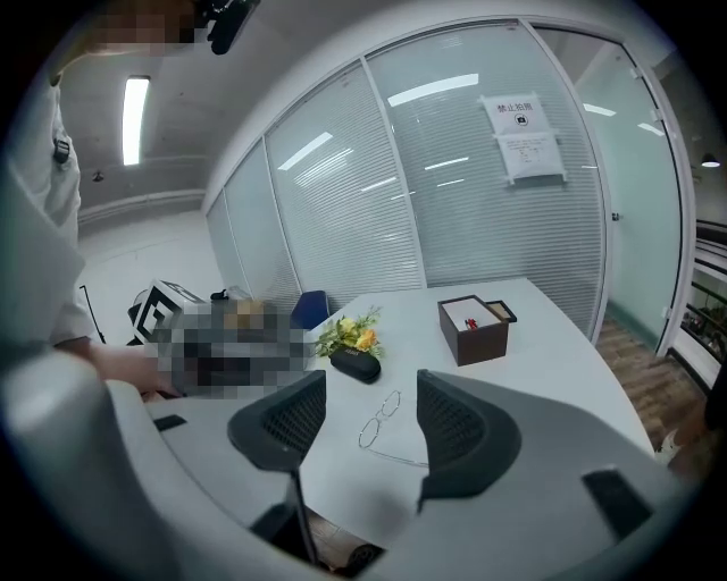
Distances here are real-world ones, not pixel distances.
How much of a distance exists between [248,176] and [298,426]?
2282 mm

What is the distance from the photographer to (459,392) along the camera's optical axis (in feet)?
0.21

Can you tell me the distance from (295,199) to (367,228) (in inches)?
27.80

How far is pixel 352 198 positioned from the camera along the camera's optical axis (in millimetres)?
1027

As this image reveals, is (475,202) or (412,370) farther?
(475,202)

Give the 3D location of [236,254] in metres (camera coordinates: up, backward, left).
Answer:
(0.477, -2.026, 1.805)

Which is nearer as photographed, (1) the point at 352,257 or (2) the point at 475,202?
(2) the point at 475,202

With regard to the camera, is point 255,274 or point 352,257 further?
point 255,274

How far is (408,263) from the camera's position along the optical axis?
99.7cm

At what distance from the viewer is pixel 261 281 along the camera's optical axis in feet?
6.17

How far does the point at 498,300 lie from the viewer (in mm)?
602

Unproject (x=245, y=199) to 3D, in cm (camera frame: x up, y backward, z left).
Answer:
(102.0, -157.9, 137.2)

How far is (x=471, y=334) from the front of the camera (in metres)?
0.34

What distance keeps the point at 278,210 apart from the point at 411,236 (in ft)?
3.96

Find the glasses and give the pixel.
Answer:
(379, 421)

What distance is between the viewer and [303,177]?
3.766 feet

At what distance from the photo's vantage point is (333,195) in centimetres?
108.5

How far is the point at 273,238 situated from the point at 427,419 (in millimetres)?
1823
